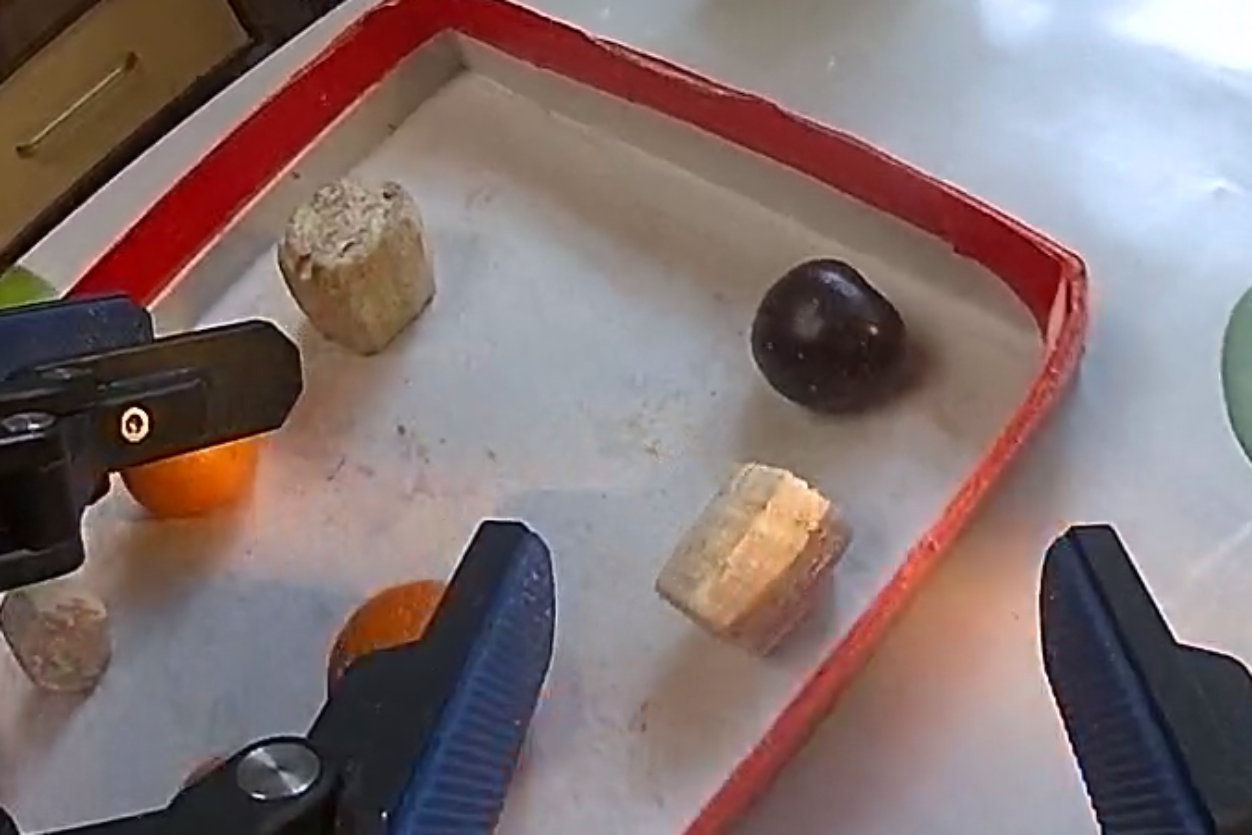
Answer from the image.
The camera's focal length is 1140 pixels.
Q: Should I advise someone starting from the dark purple round fruit at x=826, y=337 to search to the right in the image for the chunk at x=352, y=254?
A: no
Q: Would moving the dark purple round fruit at x=826, y=337 leftward in the camera view bring it horizontally closer to the chunk?
A: yes
